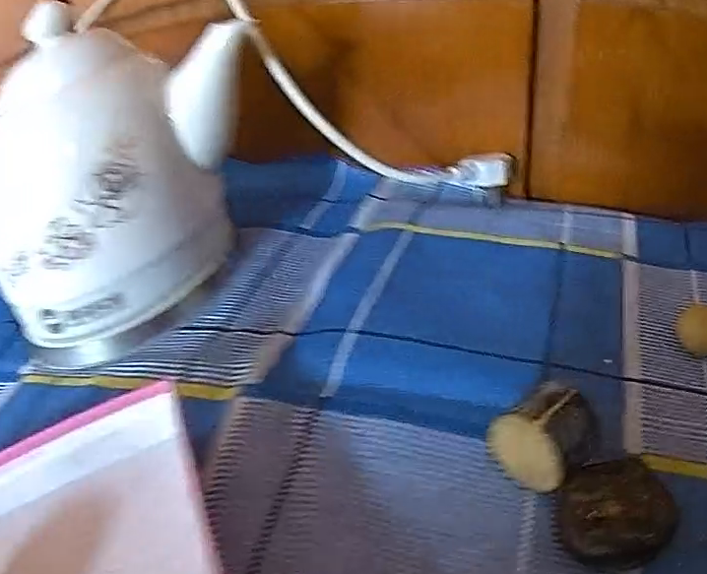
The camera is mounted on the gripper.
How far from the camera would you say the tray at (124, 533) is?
approximately 22.1 cm
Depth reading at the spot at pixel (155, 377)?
approximately 30.0 cm
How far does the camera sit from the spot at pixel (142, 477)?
approximately 24.3 cm
